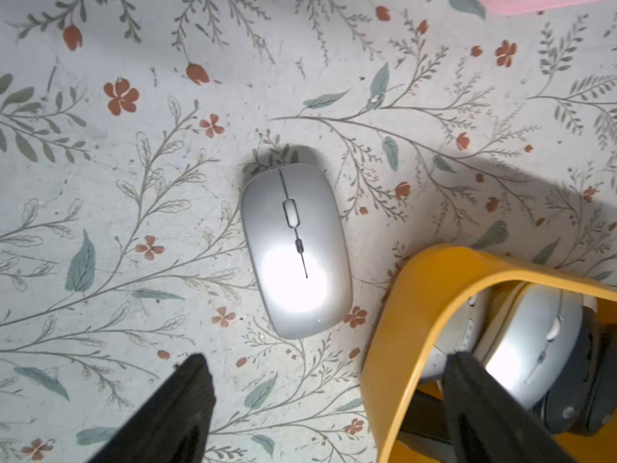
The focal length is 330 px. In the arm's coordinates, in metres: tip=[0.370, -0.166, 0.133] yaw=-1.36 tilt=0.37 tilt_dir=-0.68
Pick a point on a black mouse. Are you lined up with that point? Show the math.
Black mouse: at (606, 389)
Going straight down, the gripper lands at: (274, 240)
Error right in the image ≈ 0.238 m
Error up in the image ≈ -0.128 m
Image right, in the arm's axes = (cos(yaw), sin(yaw)) = (cos(-1.36), sin(-1.36)) = (0.209, -0.978)
Image up, in the arm's axes = (-sin(yaw), cos(yaw)) = (0.978, 0.209)
Move = error right × image right + error up × image up = 0.238 × (0.209, -0.978) + (-0.128) × (0.978, 0.209) = (-0.075, -0.260) m
Goal = tip + move = (0.370, -0.166) + (-0.075, -0.260) = (0.295, -0.426) m
Length of the move = √((-0.075)² + (-0.260)²) = 0.271 m
Lined up (within 0.02 m)? 0.271 ≥ 0.02, so no
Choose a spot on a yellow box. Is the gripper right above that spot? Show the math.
Yellow box: at (447, 274)
Going straight down, the gripper lands at: (274, 240)
Error right in the image ≈ 0.097 m
Error up in the image ≈ -0.023 m
Image right, in the arm's axes = (cos(yaw), sin(yaw)) = (cos(-1.36), sin(-1.36)) = (0.209, -0.978)
Image up, in the arm's axes = (-sin(yaw), cos(yaw)) = (0.978, 0.209)
Move = error right × image right + error up × image up = 0.097 × (0.209, -0.978) + (-0.023) × (0.978, 0.209) = (-0.002, -0.100) m
Goal = tip + move = (0.370, -0.166) + (-0.002, -0.100) = (0.368, -0.266) m
Length of the move = √((-0.002)² + (-0.100)²) = 0.100 m
Lined up (within 0.02 m)? 0.100 ≥ 0.02, so no
